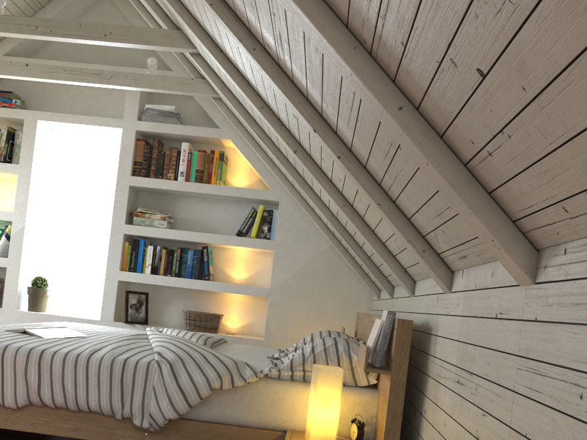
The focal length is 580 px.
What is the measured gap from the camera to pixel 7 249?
4071 millimetres

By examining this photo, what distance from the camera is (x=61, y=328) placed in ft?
8.16

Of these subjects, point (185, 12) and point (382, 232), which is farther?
point (185, 12)

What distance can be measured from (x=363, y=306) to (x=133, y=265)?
159cm

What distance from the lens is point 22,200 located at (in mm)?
4008

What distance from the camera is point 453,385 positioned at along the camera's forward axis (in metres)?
1.37

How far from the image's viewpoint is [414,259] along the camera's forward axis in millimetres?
1878

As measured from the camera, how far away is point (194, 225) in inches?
163

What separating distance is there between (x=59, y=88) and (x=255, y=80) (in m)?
2.73

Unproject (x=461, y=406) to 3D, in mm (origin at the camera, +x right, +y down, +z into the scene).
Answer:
(382, 421, 1269)

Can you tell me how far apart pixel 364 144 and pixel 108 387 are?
1.23 meters

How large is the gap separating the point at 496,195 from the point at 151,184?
3.30 meters

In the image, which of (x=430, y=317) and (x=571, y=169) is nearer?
(x=571, y=169)

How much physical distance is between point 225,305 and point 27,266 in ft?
4.68

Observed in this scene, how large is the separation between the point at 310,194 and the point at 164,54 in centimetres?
189

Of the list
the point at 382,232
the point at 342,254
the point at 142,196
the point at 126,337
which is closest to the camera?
the point at 382,232

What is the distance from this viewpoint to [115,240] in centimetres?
394

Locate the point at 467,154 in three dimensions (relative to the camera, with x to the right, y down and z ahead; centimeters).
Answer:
(28, -10, 94)

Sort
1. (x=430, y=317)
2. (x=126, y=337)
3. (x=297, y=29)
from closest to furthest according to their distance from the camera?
(x=297, y=29) → (x=430, y=317) → (x=126, y=337)

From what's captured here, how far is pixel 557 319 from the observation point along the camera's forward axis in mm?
836

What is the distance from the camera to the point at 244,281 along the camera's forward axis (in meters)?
4.06

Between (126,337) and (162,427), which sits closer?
(162,427)

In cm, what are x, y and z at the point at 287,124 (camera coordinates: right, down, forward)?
(-2, -34, 217)
